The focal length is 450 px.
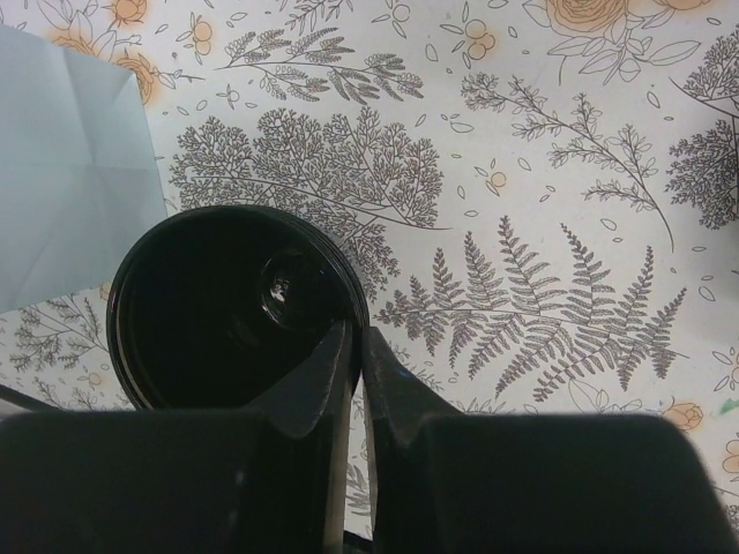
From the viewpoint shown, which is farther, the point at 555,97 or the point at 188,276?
the point at 555,97

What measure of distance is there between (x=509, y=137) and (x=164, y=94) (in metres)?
0.190

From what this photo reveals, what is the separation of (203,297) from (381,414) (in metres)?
0.141

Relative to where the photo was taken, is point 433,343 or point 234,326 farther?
point 433,343

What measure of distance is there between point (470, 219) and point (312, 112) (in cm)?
10.1

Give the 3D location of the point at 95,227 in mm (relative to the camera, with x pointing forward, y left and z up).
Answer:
(214, 127, 25)

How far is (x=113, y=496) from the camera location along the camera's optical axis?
0.097 feet

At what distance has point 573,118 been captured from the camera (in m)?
0.217

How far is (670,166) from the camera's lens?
0.214 meters

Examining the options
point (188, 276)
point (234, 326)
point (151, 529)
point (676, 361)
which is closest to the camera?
point (151, 529)

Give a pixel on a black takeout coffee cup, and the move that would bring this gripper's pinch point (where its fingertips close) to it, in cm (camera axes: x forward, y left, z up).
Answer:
(219, 300), offset (5.7, 6.3, 0.9)

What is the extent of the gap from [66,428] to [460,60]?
0.766 ft

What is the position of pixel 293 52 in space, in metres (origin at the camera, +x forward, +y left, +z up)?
(0.235, 0.035, 0.119)

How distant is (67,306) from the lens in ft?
0.989

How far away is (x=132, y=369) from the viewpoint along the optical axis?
0.535 ft

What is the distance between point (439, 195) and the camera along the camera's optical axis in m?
0.238

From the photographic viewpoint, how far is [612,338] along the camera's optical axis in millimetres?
238

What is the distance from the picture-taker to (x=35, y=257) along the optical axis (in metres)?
0.183
